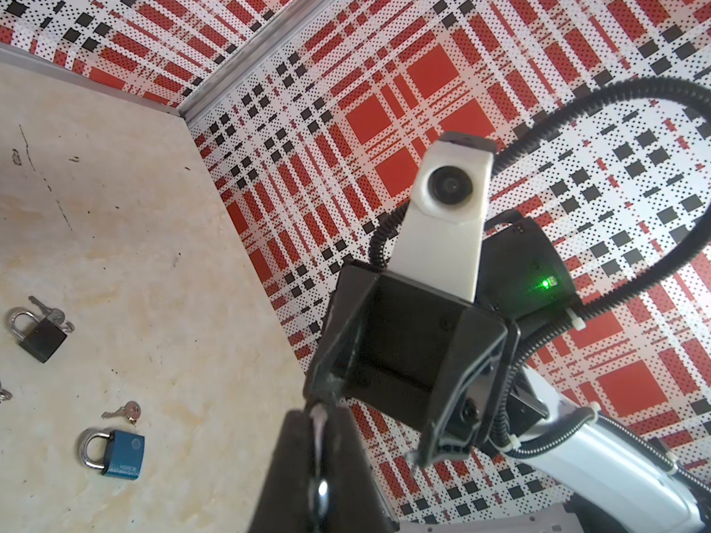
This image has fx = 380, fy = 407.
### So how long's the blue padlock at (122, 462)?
0.060 m, roughly.

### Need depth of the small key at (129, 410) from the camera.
0.417 m or so.

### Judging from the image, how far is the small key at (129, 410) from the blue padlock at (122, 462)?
Straight line: 0.053 m.

